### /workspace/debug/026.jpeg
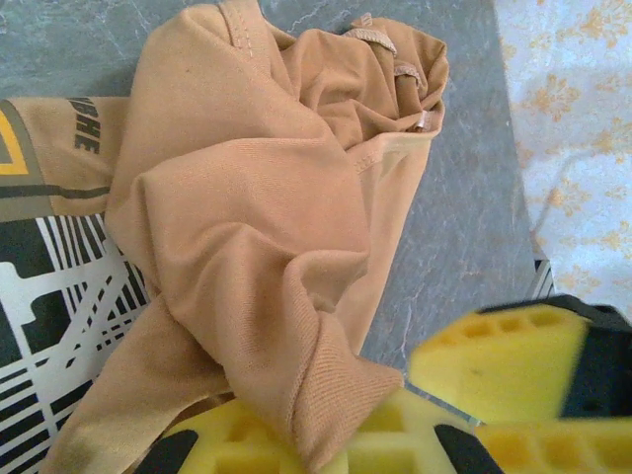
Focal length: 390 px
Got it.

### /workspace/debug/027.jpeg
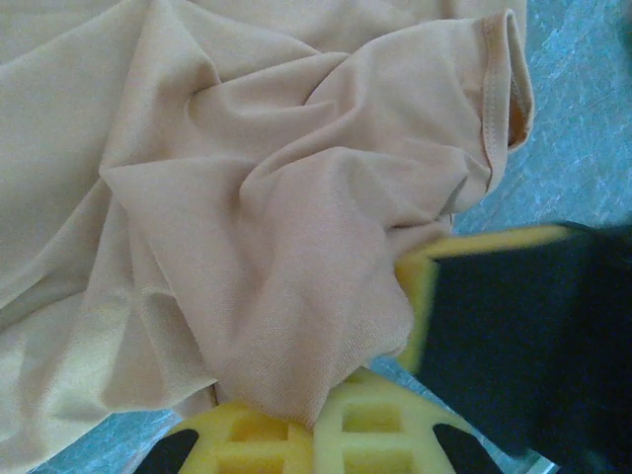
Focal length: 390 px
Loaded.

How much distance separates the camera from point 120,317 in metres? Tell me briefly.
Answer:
Point 120,317 appears at a camera distance of 0.131 m.
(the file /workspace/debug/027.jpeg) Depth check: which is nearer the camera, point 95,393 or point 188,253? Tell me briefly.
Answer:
Comparing point 95,393 and point 188,253, the smaller distance from the camera belongs to point 188,253.
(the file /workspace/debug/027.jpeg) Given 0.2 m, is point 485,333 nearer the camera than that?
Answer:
yes
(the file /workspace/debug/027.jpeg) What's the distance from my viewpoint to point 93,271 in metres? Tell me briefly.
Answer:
The estimated depth of point 93,271 from the camera is 0.131 m.
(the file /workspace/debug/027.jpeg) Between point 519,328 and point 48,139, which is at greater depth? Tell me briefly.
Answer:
Comparing how far point 519,328 and point 48,139 are from the camera, the farther is point 48,139.
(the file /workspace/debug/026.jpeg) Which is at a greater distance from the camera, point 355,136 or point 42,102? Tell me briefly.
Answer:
Of the two, point 355,136 and point 42,102, the farther is point 355,136.
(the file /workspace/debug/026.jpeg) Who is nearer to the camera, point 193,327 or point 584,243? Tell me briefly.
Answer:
Weighing point 193,327 against point 584,243 for camera distance, the nearer is point 193,327.
